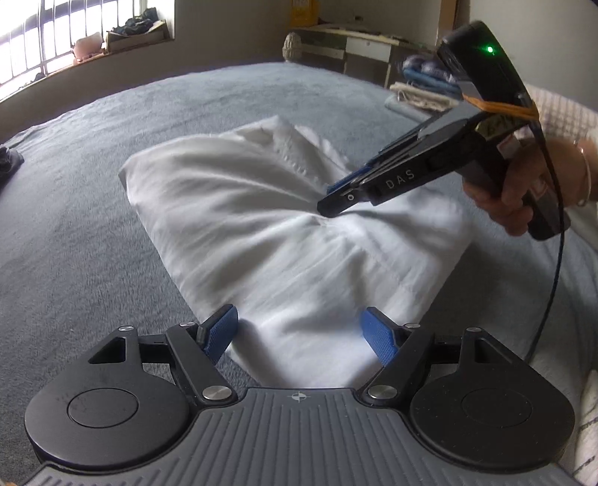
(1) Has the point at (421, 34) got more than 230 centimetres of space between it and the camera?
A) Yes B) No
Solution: B
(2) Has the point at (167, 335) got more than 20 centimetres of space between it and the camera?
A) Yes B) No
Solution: B
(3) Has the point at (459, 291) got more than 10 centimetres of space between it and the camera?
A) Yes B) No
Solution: A
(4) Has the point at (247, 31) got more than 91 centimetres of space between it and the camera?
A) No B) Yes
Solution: B
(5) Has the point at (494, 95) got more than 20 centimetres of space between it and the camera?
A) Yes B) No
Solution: B
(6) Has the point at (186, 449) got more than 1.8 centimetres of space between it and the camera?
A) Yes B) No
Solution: A
